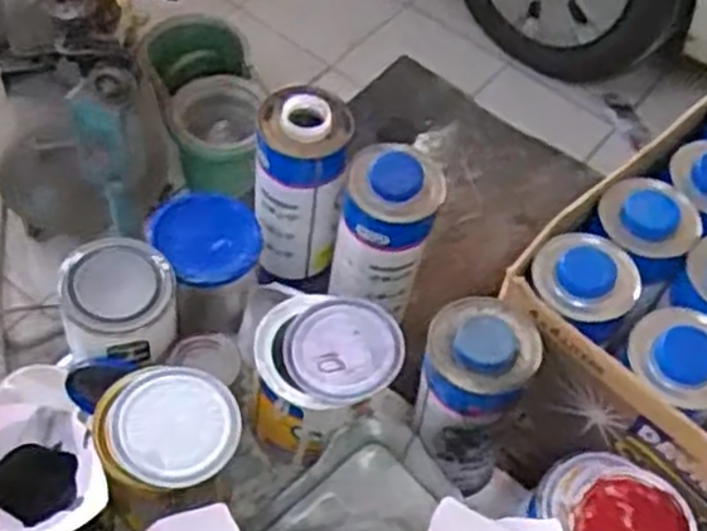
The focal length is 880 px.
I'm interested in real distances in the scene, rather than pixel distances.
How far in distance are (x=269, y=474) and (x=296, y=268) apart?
222 millimetres

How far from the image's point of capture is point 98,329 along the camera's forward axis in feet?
2.364

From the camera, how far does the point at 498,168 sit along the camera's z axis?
1.049 meters

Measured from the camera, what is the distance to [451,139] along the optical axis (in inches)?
43.17

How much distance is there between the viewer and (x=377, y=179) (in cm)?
75.2

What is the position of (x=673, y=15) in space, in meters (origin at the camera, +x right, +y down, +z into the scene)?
(0.705, -0.543, 2.058)

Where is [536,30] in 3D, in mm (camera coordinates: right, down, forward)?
(448, -571, 2281)

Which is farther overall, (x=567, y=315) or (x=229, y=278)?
(x=229, y=278)

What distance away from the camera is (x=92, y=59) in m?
0.996

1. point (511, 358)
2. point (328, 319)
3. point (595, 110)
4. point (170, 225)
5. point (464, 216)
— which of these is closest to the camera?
point (511, 358)

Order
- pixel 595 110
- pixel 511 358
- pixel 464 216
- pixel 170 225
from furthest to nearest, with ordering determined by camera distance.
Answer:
pixel 595 110
pixel 464 216
pixel 170 225
pixel 511 358

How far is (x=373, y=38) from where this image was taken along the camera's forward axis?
245.9cm

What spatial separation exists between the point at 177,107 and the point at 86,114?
0.849 m

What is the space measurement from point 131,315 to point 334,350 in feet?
0.564

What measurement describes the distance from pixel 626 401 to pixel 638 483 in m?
0.072

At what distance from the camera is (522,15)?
2.299 m

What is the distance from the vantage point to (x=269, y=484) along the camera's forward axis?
0.790 metres

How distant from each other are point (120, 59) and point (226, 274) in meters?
0.330

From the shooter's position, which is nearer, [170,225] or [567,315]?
[567,315]

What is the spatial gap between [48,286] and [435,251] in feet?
3.520

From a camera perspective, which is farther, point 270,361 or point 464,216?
point 464,216

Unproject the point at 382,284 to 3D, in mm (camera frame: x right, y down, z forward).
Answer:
(25, 19, 808)

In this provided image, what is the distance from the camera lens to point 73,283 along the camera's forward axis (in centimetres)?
73.9
